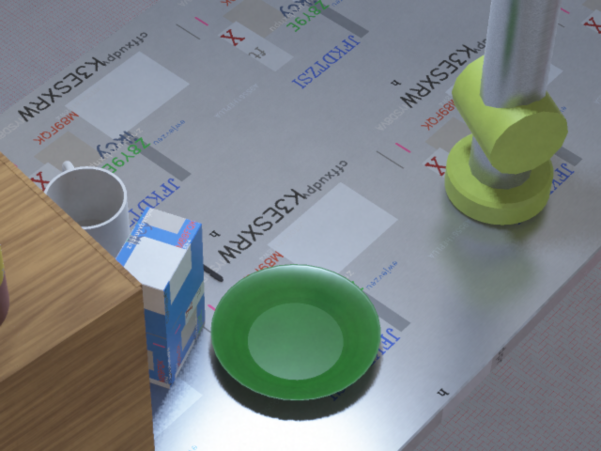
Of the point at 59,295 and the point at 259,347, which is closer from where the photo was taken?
the point at 59,295

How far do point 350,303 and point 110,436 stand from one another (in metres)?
0.39

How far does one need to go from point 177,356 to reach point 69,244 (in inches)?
13.67

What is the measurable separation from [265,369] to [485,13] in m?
0.61

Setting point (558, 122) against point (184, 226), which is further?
point (558, 122)

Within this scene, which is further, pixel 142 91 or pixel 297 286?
pixel 142 91

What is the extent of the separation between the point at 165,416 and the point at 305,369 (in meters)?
0.15

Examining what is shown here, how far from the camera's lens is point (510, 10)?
1691 millimetres

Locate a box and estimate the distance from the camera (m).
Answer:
(167, 287), 1.629 m

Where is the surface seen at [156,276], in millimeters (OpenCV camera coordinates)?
(-138, 49, 1631)

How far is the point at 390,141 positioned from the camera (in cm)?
197.6

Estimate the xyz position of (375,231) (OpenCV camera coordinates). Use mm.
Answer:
(82, 7, 1886)

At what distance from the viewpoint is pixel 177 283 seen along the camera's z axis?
1.65m

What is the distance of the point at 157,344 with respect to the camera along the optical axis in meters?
1.69

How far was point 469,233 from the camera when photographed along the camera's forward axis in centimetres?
188.7

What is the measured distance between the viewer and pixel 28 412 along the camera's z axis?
137.4 centimetres

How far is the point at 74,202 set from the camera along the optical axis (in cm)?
185.5

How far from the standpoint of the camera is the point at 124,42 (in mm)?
2073
